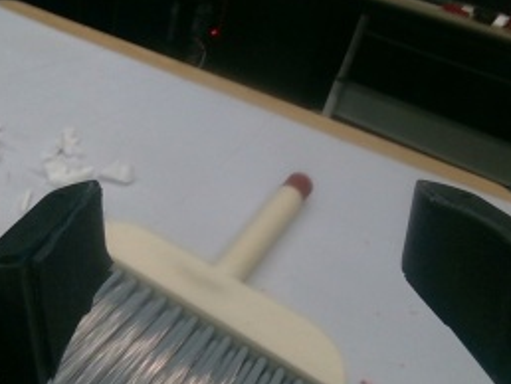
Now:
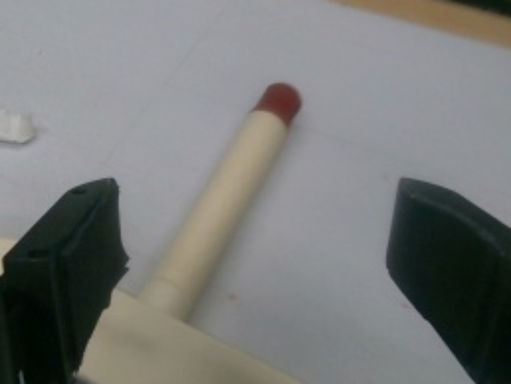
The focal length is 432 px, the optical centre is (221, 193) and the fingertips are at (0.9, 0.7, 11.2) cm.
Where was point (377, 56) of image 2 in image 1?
[364, 172]
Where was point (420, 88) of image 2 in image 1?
[394, 195]
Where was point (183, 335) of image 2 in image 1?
[241, 288]
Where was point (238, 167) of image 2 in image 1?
[270, 215]
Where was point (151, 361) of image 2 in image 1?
[221, 296]
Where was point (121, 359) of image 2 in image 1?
[201, 290]
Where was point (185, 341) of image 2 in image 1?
[243, 291]
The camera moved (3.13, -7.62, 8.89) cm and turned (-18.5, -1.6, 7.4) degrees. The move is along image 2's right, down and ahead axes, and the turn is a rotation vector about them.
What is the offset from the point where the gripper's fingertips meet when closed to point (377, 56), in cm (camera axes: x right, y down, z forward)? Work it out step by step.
In image 1: (364, 172)
Lens distortion: small
Without the rotation = (364, 172) rotated by (18.5, 1.6, -7.4) degrees = (376, 3)
Shift in y = 3 − 56 = -53 px
Pixels from centre = 3 − 193 = -190 px
Depth = (focal length × move down − pixels from centre × move ahead) / shift = (432 × (-7.62) − (-190) × 8.89) / (-53) = (-3291.84 − (-1689.1)) / (-53) = -1602.74 / (-53) = 30.2 cm
Right of the camera ≈ 11.0 cm
Down from the camera ≈ -9.7 cm
Offset = (right, down, depth) − fingertips = (11.0, -9.7, 30.2) − (0.9, 0.7, 11.2) = (10.1, -10.4, 19.0) cm
If I closed now, would that point be between the fingertips? no
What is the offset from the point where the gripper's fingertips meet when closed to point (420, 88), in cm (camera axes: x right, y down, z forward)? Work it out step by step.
In image 1: (394, 195)
Lens distortion: small
Without the rotation = (394, 195) rotated by (18.5, 1.6, -7.4) degrees = (409, 25)
Shift in y = 25 − 88 = -63 px
Pixels from centre = 25 − 193 = -168 px
Depth = (focal length × move down − pixels from centre × move ahead) / shift = (432 × (-7.62) − (-168) × 8.89) / (-63) = (-3291.84 − (-1493.52)) / (-63) = -1798.32 / (-63) = 28.5 cm
Right of the camera = (x − centre x) × depth / focal length = (420 − 221) × 28.5 / 432 = 13.1 cm
Down from the camera = (y − centre y) × depth / focal length = (88 − 193) × 28.5 / 432 = -6.9 cm
Offset = (right, down, depth) − fingertips = (13.1, -6.9, 28.5) − (0.9, 0.7, 11.2) = (12.2, -7.6, 17.3) cm
If I closed now, would that point be between the fingertips? no
